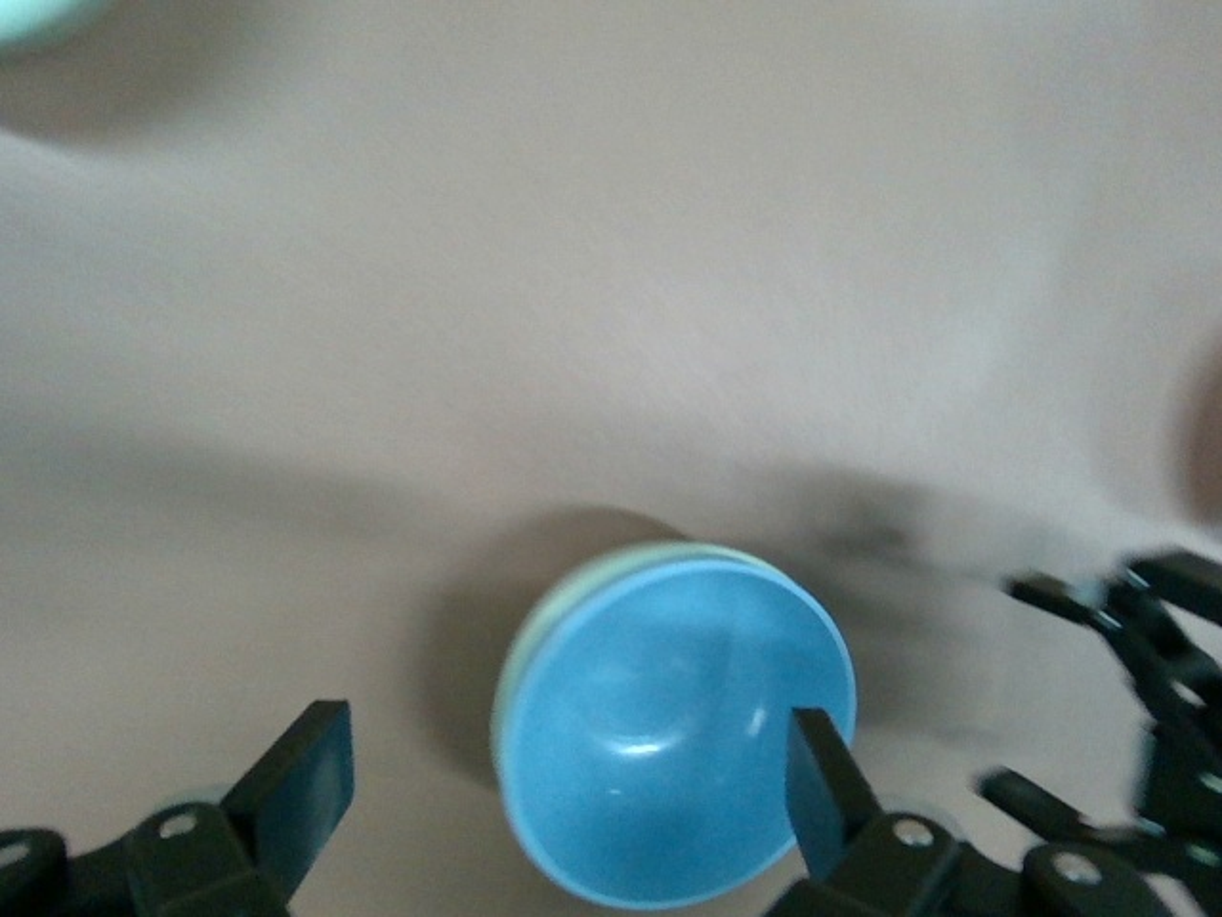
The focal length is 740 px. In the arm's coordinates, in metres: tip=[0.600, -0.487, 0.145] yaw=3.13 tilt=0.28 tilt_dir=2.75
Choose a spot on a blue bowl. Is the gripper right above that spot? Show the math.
Blue bowl: pixel (655, 677)
Going straight down, the gripper lands at: (498, 557)
Gap right in the picture ≈ 0.061 m
Gap up in the picture ≈ -0.053 m
Picture right, in the arm's axes = (cos(yaw), sin(yaw)) = (cos(3.13), sin(3.13)) = (-1.000, 0.012)
Picture up, in the arm's axes = (-sin(yaw), cos(yaw)) = (-0.012, -1.000)
Move = gap right × picture right + gap up × picture up = 0.061 × (-1.000, 0.012) + (-0.053) × (-0.012, -1.000) = (-0.060, 0.054) m
New position = tip + move = (0.600, -0.487) + (-0.060, 0.054) = (0.540, -0.433) m
Length of the move = √((-0.060)² + 0.054²) = 0.081 m
Lined up (within 0.02 m)? 0.081 ≥ 0.02, so no
